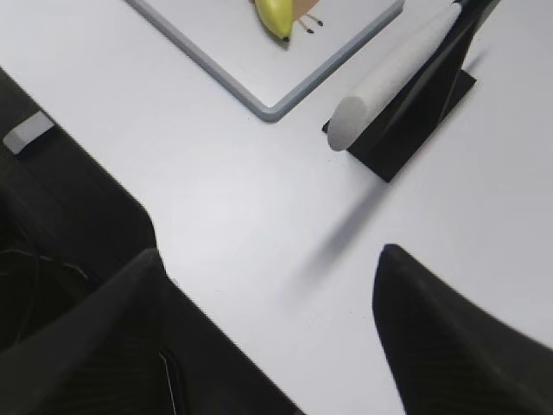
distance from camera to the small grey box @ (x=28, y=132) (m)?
1.146 m from the camera.
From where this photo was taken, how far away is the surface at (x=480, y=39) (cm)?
I'd estimate 45.7 cm.
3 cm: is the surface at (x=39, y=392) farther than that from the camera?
yes
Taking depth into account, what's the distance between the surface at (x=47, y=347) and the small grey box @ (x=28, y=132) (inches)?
About 49.5 in, straight-line.
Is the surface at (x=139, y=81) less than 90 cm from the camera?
yes
